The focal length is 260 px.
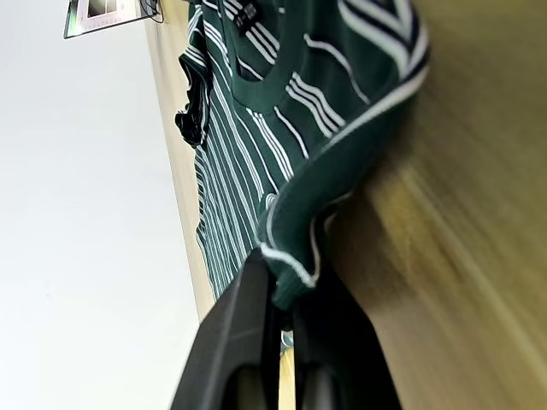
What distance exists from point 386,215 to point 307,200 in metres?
0.029

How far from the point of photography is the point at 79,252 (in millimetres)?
627

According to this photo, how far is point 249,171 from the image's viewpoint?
0.159 meters

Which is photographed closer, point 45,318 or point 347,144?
point 347,144

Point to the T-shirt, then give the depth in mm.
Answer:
(257,129), 136 mm

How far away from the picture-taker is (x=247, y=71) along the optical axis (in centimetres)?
13.4

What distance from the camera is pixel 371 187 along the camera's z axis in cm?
8.5

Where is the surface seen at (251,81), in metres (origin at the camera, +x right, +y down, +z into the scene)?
(-0.013, -0.071, 0.131)

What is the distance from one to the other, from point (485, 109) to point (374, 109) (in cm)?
2.3

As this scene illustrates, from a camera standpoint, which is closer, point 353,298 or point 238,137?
point 353,298

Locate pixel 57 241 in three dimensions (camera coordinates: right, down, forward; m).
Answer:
(-0.525, 0.046, 0.618)

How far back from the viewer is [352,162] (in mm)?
65

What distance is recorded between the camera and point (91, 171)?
0.651 meters

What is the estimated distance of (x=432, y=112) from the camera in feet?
0.209

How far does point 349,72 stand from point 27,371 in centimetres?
87.0

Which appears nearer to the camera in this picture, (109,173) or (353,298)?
(353,298)

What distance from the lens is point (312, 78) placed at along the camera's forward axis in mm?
87
